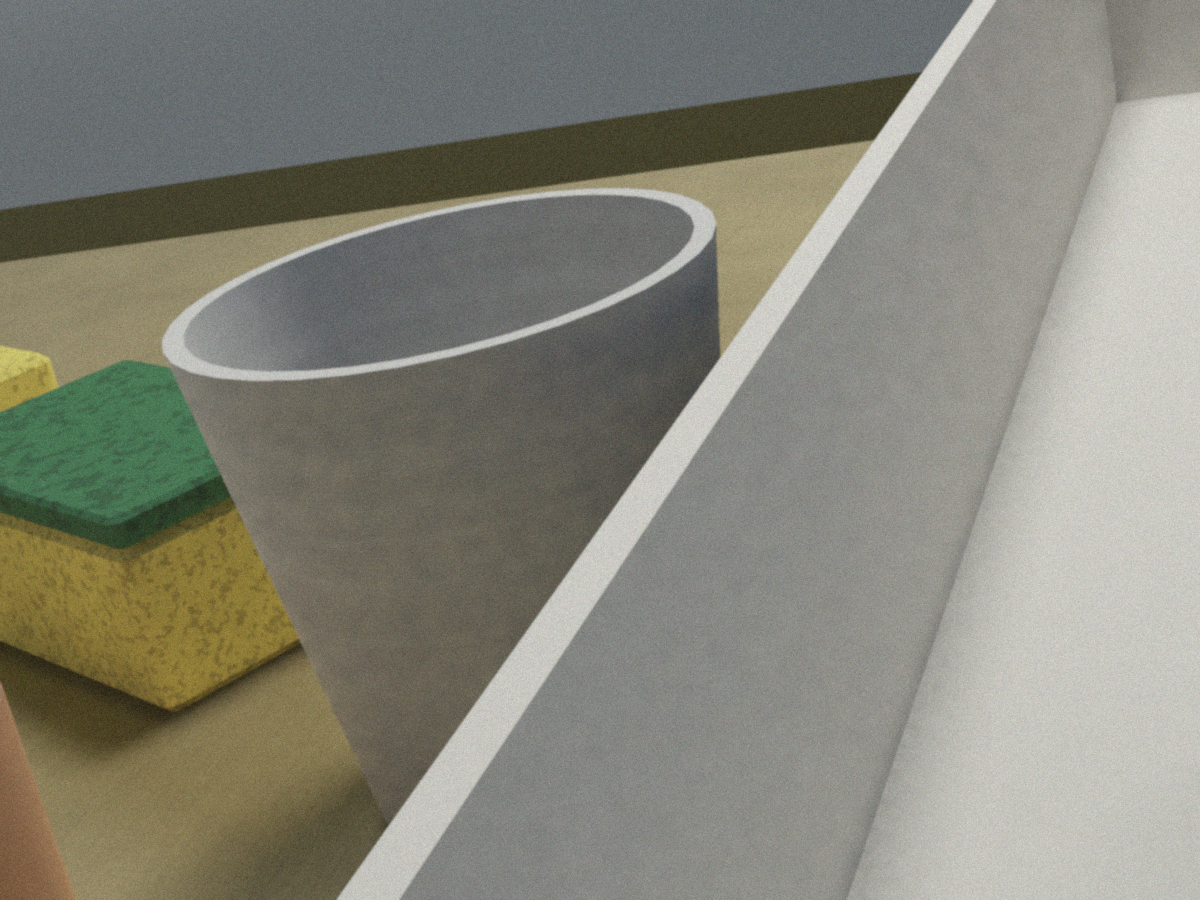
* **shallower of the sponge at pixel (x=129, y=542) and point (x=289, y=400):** point (x=289, y=400)
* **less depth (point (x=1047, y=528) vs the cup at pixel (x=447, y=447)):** the cup at pixel (x=447, y=447)
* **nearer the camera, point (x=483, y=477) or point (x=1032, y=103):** point (x=483, y=477)
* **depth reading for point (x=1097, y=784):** 270mm
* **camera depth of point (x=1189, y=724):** 279mm
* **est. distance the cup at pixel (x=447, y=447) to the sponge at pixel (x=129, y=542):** 109mm
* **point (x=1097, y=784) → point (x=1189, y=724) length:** 19mm
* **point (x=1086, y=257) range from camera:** 478mm
